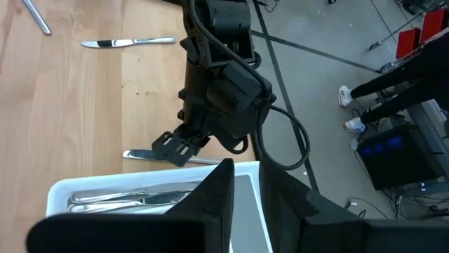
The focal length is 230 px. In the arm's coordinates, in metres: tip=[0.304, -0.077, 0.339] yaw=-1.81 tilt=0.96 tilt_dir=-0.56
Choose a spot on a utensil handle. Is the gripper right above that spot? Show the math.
Utensil handle: pixel (91, 196)
Where the gripper would land: (144, 234)
Offset right in the picture ≈ -0.093 m
Offset up in the picture ≈ 0.049 m
Picture right, in the arm's axes = (cos(yaw), sin(yaw)) = (cos(-1.81), sin(-1.81)) = (-0.237, -0.972)
Picture up, in the arm's axes = (-sin(yaw), cos(yaw)) = (0.972, -0.237)
Move = offset right × picture right + offset up × picture up = -0.093 × (-0.237, -0.972) + 0.049 × (0.972, -0.237) = (0.070, 0.079) m
Target = tip + move = (0.304, -0.077) + (0.070, 0.079) = (0.374, 0.002) m
Length of the move = √(0.070² + 0.079²) = 0.106 m
Lined up (within 0.02 m)? 0.106 ≥ 0.02, so no
